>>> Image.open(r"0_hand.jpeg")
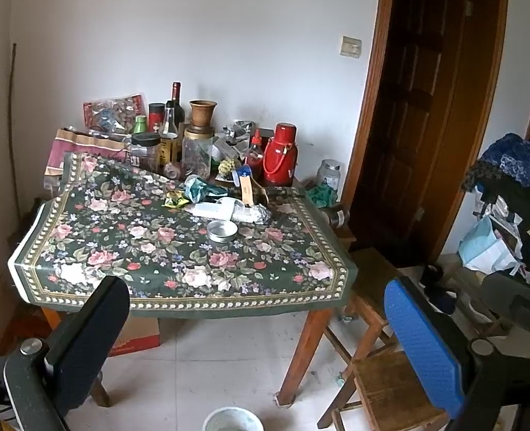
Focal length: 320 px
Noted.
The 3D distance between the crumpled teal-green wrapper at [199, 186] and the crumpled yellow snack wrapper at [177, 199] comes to 7 cm.
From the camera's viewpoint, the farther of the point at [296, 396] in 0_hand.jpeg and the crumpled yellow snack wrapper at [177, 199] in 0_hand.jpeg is the point at [296, 396] in 0_hand.jpeg.
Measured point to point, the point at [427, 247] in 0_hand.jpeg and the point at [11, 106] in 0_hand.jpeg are 246 cm apart.
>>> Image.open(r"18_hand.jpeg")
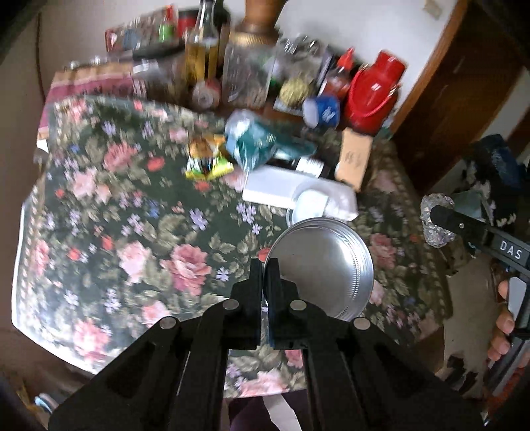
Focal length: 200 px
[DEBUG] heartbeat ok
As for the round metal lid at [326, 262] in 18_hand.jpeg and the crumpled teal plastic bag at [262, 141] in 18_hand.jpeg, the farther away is the crumpled teal plastic bag.
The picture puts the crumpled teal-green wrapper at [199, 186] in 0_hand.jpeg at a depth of 81 cm.
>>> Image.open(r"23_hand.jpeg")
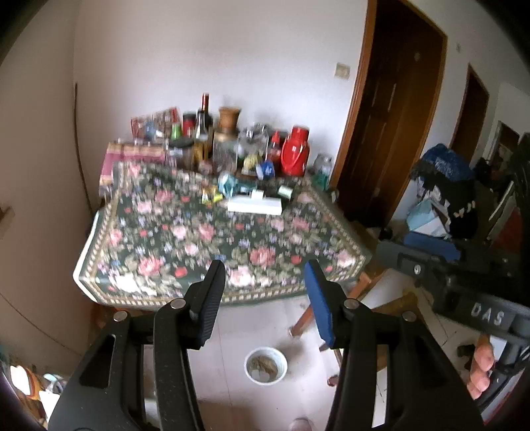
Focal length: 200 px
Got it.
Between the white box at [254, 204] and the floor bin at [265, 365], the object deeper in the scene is the floor bin.
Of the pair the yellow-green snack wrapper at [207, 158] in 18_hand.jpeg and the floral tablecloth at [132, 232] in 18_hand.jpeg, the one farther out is the yellow-green snack wrapper.
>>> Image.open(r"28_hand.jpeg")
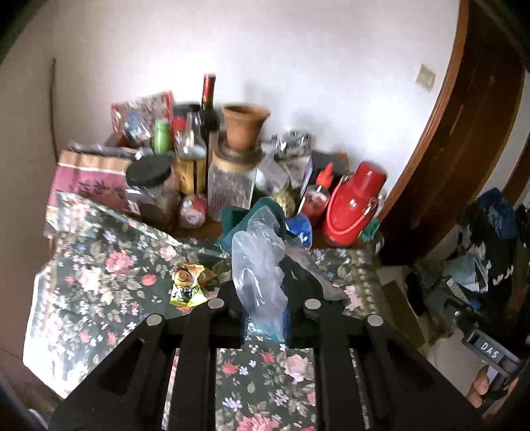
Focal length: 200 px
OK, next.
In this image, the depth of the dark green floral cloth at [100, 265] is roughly 29 cm.
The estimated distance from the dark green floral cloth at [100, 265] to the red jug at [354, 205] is 52 cm.
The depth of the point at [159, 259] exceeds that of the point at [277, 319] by 27 cm.
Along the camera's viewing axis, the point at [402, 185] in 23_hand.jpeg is 148 cm out.
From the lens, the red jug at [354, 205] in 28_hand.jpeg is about 38 cm away.
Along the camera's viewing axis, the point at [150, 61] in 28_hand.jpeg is 41 cm out.
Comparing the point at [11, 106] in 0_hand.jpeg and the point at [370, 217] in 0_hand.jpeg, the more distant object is the point at [370, 217] in 0_hand.jpeg.
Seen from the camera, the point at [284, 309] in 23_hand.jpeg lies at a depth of 108 cm.
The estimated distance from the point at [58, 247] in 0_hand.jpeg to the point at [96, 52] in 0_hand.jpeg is 80 cm.
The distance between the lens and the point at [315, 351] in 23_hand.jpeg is 89 cm.
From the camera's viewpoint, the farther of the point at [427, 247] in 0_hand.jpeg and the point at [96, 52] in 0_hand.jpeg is the point at [427, 247] in 0_hand.jpeg.
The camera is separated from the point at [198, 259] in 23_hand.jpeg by 43 cm.
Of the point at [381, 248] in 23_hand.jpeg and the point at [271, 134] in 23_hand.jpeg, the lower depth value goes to the point at [381, 248] in 23_hand.jpeg.
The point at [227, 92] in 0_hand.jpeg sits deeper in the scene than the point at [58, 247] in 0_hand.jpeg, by 57 cm.
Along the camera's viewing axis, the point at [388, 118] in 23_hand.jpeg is 145 cm out.
